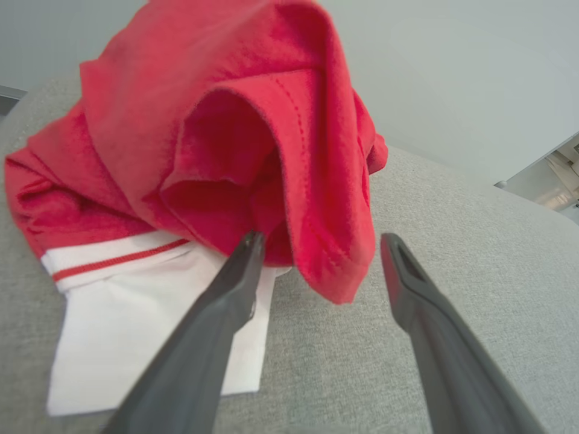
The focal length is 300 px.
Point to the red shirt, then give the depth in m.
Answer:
(215,121), 0.093 m

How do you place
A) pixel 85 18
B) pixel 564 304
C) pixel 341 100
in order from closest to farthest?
pixel 341 100 → pixel 564 304 → pixel 85 18

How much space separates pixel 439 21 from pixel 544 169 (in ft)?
12.220

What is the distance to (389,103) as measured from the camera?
24.59 inches

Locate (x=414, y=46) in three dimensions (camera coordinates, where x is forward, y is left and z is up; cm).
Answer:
(52.3, -23.1, 31.6)

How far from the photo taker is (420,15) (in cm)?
47.8

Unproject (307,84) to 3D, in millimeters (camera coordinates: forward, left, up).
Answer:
(87, -5, 39)

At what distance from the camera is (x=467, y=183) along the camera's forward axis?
1.301 feet

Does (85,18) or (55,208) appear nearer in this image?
(55,208)

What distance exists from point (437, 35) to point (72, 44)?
59.7 centimetres

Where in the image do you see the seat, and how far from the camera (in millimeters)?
[468,301], 229 millimeters

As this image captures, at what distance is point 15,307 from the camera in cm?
12.2

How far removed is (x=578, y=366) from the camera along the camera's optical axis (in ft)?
0.841

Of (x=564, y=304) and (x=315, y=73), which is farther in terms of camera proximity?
(x=564, y=304)

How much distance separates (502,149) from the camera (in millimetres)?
822

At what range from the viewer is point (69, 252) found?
12.2 cm

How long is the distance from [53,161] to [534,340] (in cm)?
36.4

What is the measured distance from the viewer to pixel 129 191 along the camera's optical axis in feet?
0.376

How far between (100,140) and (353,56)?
520 millimetres
